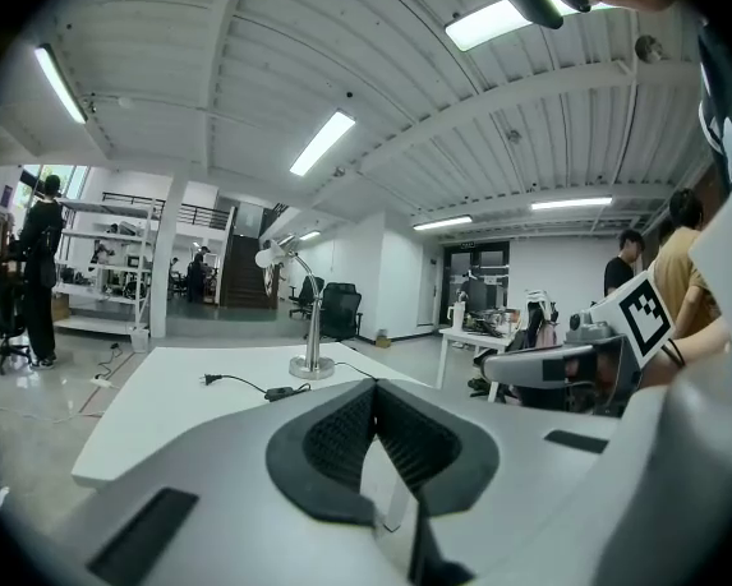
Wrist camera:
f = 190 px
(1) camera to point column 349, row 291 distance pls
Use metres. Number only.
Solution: 3.26
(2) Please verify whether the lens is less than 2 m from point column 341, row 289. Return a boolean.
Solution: false
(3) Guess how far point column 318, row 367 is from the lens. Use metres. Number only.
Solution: 0.61
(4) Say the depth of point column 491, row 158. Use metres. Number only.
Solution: 1.92
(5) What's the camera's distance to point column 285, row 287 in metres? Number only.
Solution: 5.44
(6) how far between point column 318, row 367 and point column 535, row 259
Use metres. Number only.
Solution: 4.94
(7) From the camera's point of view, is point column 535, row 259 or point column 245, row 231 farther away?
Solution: point column 245, row 231
